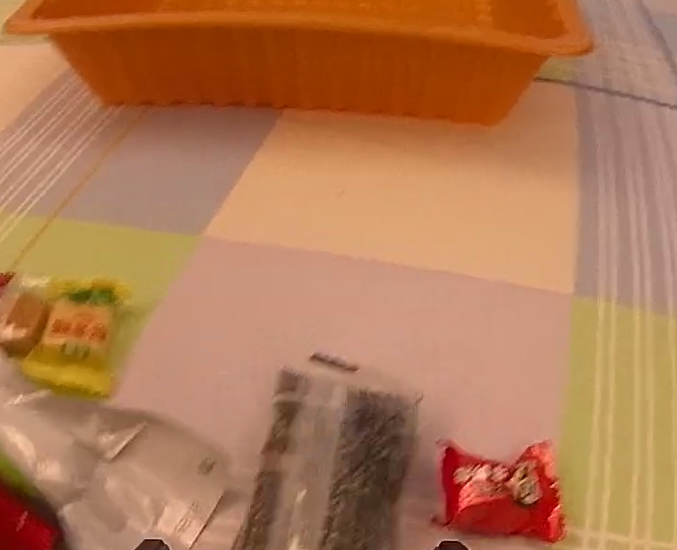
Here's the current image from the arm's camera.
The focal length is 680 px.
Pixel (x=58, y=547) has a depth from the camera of 17.6 centimetres.
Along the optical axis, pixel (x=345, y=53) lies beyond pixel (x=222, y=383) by 8.1 centimetres.
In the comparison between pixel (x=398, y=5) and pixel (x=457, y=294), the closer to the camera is pixel (x=457, y=294).
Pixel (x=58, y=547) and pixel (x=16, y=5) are 46.1 centimetres apart.
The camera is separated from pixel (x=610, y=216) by 29.1 centimetres.
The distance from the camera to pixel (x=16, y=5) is 48.3 centimetres.
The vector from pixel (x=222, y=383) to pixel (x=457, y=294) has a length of 9.1 centimetres.
